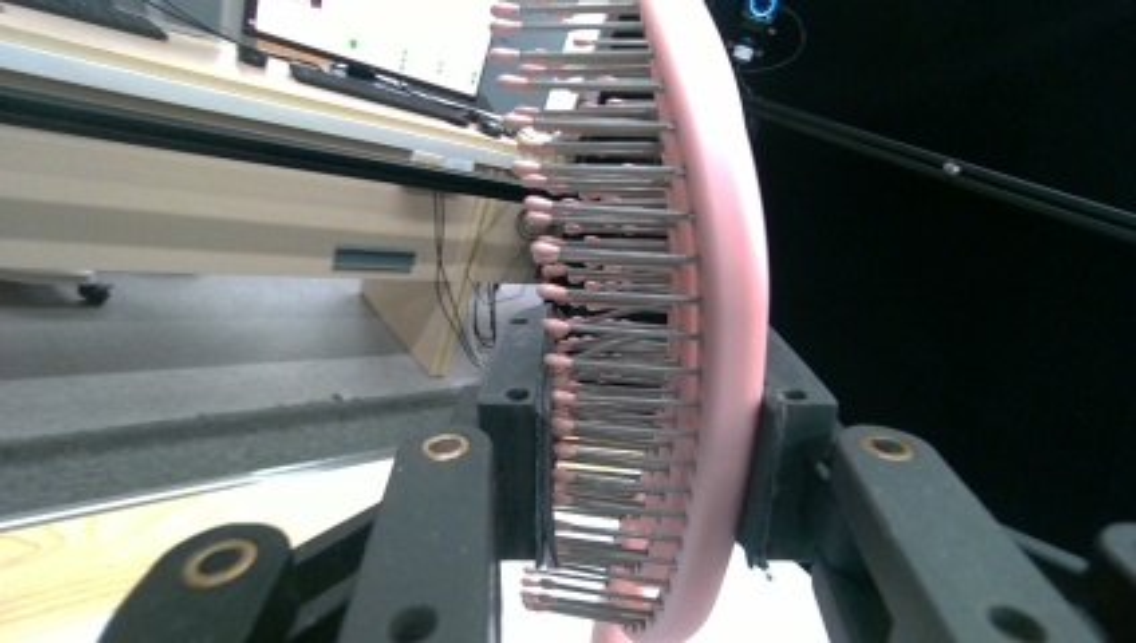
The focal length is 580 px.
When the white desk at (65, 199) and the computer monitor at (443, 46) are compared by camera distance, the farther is the computer monitor.
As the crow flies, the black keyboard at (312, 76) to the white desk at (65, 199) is 55.2 centimeters.
